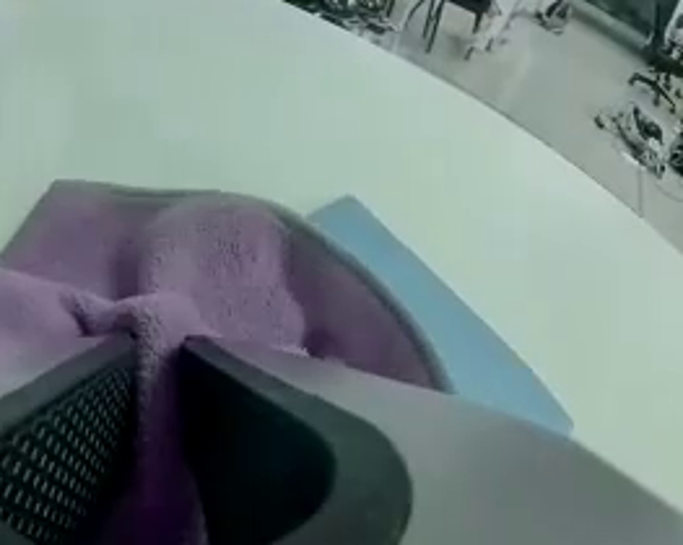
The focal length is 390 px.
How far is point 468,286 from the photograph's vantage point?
0.675 feet

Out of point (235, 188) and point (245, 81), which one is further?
point (245, 81)

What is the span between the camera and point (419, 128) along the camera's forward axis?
27.4 centimetres

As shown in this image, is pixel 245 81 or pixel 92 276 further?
pixel 245 81

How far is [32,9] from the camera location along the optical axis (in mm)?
218

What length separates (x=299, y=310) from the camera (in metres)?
0.152

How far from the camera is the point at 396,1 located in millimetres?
2107

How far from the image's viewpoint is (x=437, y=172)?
0.251 metres

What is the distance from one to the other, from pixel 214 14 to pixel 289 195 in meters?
0.235

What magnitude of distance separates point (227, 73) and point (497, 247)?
0.202 m

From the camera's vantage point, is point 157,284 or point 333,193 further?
point 333,193

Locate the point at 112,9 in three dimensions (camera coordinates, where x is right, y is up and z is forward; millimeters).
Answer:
(-192, 235, 255)

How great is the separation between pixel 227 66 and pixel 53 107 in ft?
0.434

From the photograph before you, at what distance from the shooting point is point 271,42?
28.7 centimetres

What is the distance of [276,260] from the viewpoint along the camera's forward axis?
15.2cm

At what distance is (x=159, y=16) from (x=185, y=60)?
90mm

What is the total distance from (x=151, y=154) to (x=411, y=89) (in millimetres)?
217

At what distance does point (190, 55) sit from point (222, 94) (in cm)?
5.7

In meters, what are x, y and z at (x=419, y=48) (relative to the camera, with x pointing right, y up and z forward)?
(0.619, 1.428, 2.480)

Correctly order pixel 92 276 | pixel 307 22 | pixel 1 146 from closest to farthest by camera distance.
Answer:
pixel 92 276 < pixel 1 146 < pixel 307 22

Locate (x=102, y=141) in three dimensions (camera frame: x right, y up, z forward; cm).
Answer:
(-12.2, 6.5, 17.1)

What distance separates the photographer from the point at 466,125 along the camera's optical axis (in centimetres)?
29.8

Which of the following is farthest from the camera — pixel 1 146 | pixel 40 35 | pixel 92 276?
pixel 40 35
